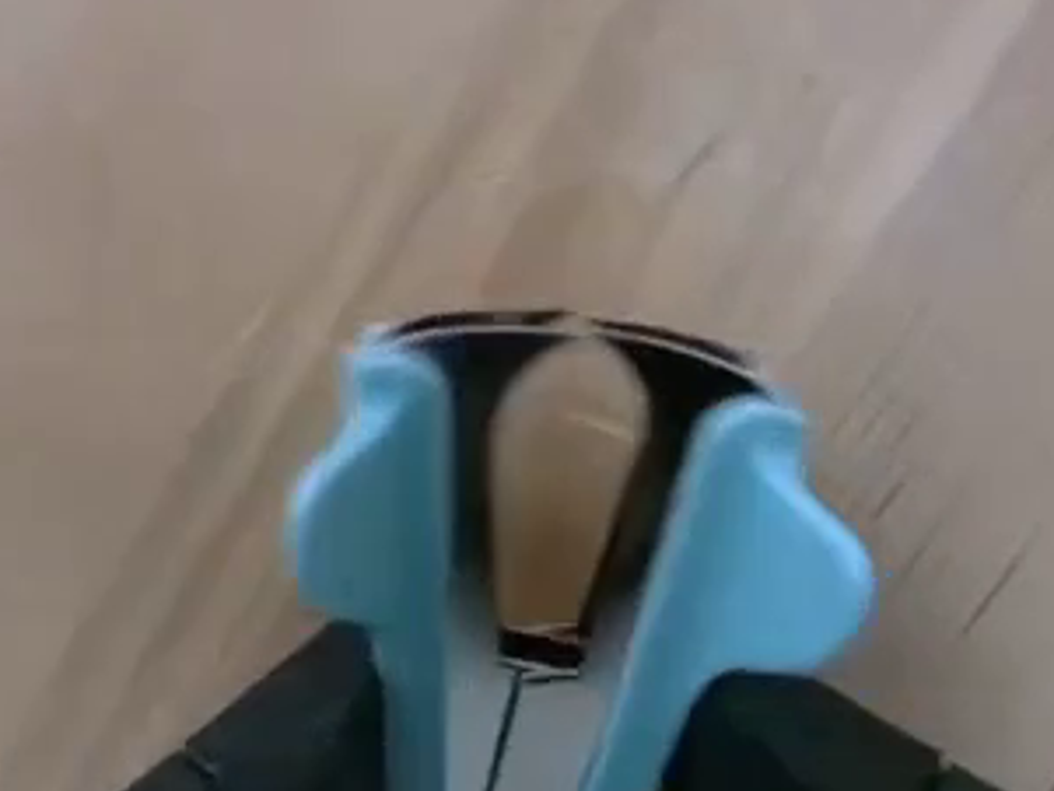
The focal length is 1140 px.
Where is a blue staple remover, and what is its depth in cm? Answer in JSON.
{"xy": [537, 719], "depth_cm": 9.1}
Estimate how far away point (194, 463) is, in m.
0.10
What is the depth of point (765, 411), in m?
0.08
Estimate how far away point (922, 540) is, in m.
0.10
